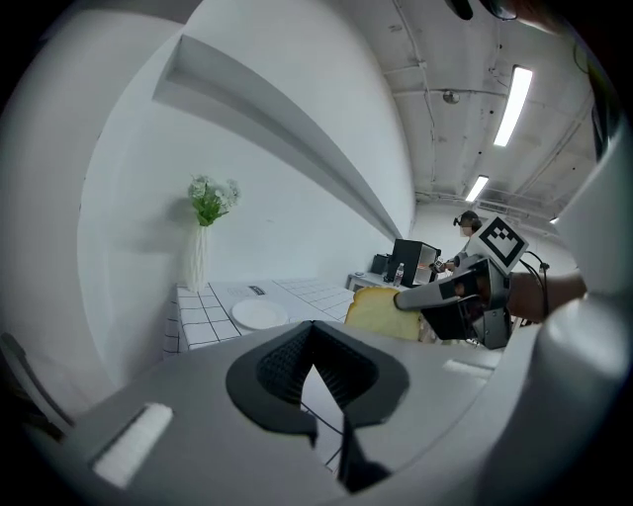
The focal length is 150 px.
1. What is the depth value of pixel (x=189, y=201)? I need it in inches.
Somewhere near 15.0 in.
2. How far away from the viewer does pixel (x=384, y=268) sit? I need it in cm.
About 178.9 cm.
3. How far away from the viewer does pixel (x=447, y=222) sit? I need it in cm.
Roughly 331.7 cm from the viewpoint.
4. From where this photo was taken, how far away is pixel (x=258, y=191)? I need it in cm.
It's about 56.0 cm away.
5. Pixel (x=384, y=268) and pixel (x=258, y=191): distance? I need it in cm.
Around 172.1 cm.
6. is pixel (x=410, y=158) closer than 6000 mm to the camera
yes
